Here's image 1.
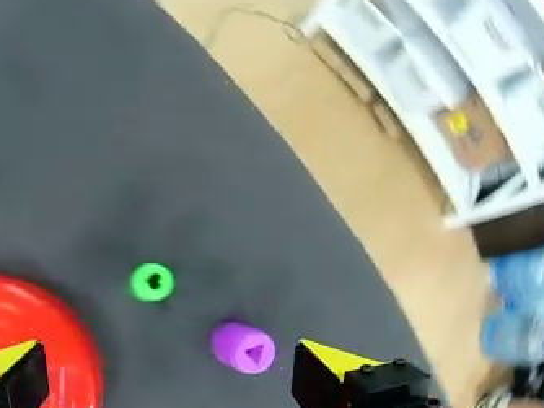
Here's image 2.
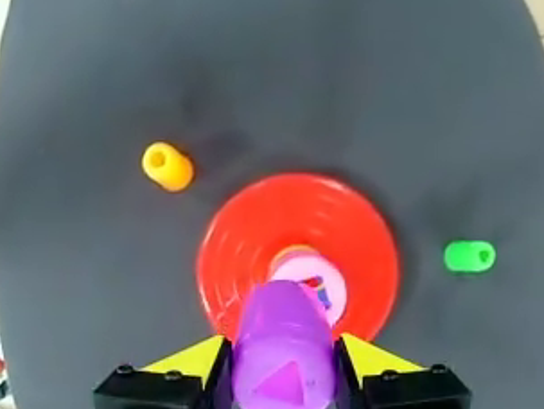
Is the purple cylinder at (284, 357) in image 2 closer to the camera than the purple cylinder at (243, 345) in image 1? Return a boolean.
True
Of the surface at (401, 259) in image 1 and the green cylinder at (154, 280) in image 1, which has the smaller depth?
The green cylinder at (154, 280) in image 1
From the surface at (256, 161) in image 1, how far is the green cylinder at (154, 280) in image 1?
156 millimeters
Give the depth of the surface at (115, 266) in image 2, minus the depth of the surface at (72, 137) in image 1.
79 millimeters
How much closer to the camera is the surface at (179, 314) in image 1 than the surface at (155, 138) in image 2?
94 millimeters
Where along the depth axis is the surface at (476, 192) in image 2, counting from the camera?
334 millimeters
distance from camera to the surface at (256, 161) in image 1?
324 millimeters
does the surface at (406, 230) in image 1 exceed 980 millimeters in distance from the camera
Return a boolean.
True
